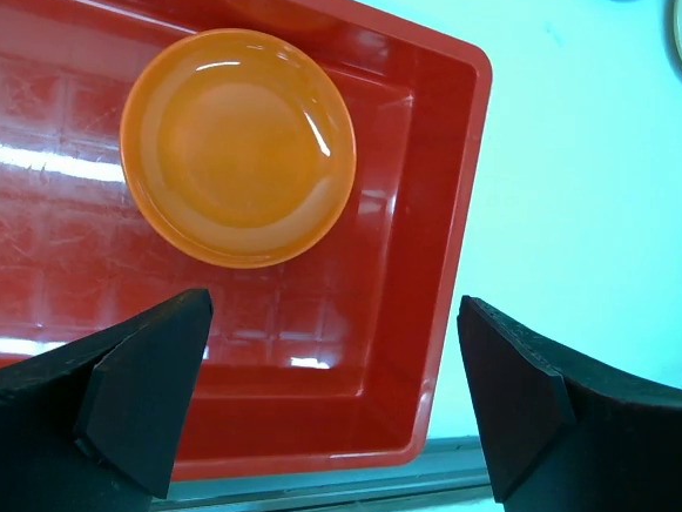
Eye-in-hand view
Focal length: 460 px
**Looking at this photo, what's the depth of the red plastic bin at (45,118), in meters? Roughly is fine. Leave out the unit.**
0.28

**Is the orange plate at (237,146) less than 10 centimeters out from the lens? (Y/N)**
N.

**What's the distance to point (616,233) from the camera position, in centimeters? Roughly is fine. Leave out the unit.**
47

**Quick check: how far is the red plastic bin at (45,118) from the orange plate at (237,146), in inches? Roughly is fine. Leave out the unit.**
5

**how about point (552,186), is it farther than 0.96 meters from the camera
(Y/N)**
N.

